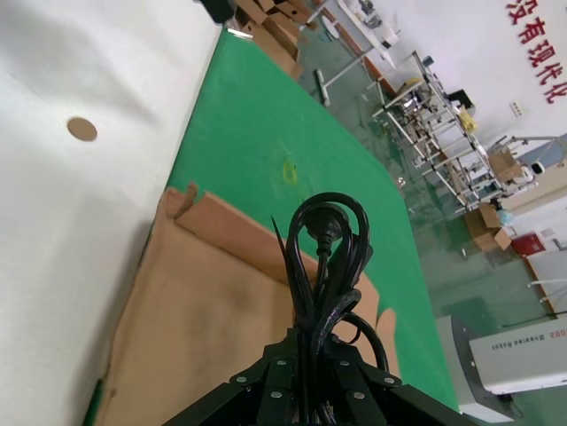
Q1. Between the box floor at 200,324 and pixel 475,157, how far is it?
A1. 5.57m

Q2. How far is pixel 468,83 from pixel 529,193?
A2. 2.16m

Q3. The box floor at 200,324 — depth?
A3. 0.31m

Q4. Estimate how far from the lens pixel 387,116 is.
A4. 4.51m

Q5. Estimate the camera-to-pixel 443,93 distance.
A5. 3.92m

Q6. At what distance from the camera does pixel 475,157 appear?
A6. 5.01m

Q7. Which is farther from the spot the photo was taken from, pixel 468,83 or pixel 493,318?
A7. pixel 468,83

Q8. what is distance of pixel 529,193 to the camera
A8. 5.52m

